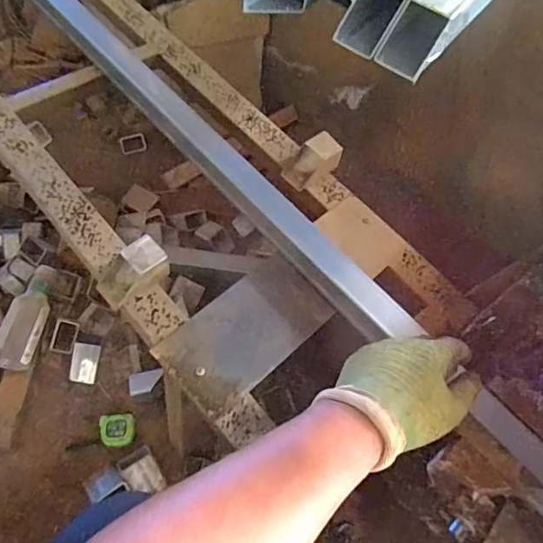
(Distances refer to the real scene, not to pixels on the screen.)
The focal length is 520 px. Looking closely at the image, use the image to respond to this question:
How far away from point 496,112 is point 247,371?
708 mm

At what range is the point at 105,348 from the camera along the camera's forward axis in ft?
3.31

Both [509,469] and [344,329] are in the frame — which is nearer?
[509,469]

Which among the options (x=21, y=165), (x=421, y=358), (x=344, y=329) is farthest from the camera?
(x=21, y=165)

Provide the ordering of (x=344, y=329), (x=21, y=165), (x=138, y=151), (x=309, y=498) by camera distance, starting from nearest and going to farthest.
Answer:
(x=309, y=498) < (x=344, y=329) < (x=21, y=165) < (x=138, y=151)

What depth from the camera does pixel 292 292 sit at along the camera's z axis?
2.051ft

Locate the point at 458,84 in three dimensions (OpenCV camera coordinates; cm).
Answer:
(35.4, -35.4, 99.7)

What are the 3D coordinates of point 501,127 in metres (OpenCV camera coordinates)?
(0.424, -0.265, 0.974)

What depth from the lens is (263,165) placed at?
76.5 cm

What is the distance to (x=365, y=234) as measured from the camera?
0.70 m

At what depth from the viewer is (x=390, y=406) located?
1.400 ft

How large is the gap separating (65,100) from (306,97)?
1.969 feet

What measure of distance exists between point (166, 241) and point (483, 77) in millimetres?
693

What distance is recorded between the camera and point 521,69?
90.5cm

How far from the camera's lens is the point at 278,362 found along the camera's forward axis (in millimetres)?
589

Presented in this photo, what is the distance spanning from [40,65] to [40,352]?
2.624ft

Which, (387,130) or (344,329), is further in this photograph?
(387,130)

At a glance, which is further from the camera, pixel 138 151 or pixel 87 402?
pixel 138 151

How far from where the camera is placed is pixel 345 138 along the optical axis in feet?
4.15

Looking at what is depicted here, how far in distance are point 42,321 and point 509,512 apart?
31.60 inches

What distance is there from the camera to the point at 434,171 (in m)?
1.13

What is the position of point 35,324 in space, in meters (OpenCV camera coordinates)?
(-0.434, 0.098, 0.950)

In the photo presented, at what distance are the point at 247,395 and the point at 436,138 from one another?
761 millimetres
